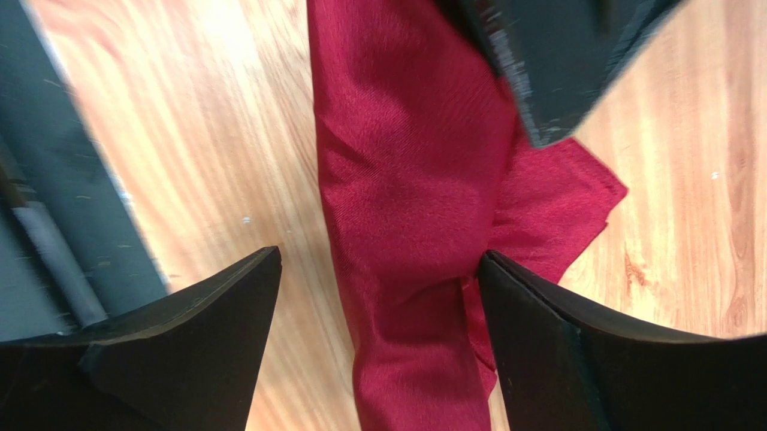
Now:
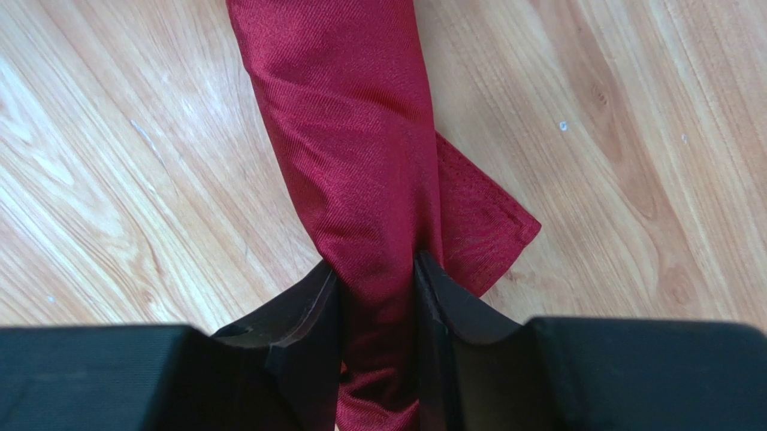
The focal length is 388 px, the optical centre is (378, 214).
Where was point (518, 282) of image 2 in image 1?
[645, 288]
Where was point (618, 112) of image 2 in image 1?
[748, 175]
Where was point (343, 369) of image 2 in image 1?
moved
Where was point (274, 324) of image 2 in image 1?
on the gripper
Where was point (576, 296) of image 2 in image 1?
[677, 307]
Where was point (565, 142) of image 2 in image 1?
[711, 188]
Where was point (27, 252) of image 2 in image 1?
[244, 164]
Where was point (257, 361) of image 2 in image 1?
on the gripper
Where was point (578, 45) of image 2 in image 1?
[743, 120]
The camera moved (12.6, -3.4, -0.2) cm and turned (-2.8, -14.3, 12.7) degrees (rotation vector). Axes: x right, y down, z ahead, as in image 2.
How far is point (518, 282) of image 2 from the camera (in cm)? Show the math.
Same point in image 1: (645, 288)
Lens distortion: small
Without the rotation = (645, 288) rotated by (2.8, 14.3, -12.7) degrees = (830, 197)
Parallax in x = 830 - 518 = 312 px
Pixels from centre = 830 - 378 = 452 px
Depth = (focal length * move right - pixels from centre * move ahead) / parallax = (388 * 12.6 - 452 * (-0.2)) / 312 = (4888.8 - (-90.4)) / 312 = 4979.2 / 312 = 16.0 cm
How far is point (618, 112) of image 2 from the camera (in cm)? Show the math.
Same point in image 1: (748, 175)
Lens distortion: small
Without the rotation = (748, 175) rotated by (2.8, 14.3, -12.7) degrees = (974, 14)
Parallax in x = 974 - 618 = 356 px
Pixels from centre = 974 - 378 = 596 px
Depth = (focal length * move right - pixels from centre * move ahead) / parallax = (388 * 12.6 - 596 * (-0.2)) / 356 = (4888.8 - (-119.2)) / 356 = 5008 / 356 = 14.1 cm
